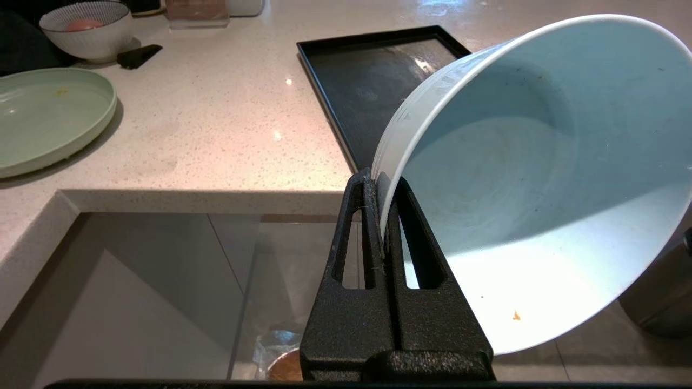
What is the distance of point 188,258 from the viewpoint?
683mm

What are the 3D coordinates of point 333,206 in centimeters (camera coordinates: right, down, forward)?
(-1.3, 0.6, 36.9)

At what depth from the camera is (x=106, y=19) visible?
0.533 meters

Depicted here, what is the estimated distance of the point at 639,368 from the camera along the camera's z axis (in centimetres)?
102.7

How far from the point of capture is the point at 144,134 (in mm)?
418

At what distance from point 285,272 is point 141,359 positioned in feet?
2.268

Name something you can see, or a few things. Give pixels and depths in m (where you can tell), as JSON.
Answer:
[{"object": "pale blue-white dish", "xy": [540, 162]}, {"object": "trash bin", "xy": [278, 359], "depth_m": 0.760}]

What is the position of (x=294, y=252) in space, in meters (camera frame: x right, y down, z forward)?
(-0.184, 0.187, 1.271)

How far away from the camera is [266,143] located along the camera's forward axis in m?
0.410

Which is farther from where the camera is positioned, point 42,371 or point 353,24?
point 353,24

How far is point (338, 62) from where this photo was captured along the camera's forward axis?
0.522m

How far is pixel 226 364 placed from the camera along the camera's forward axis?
90.4 centimetres

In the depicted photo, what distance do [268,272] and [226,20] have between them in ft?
2.714

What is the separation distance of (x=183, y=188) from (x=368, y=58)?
33.6 centimetres

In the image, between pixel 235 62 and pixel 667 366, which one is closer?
pixel 235 62

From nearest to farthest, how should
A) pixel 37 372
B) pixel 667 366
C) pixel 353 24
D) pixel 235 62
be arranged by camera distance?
pixel 37 372 < pixel 235 62 < pixel 353 24 < pixel 667 366

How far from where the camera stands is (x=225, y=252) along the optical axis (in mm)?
882

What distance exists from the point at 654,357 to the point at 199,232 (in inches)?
52.75
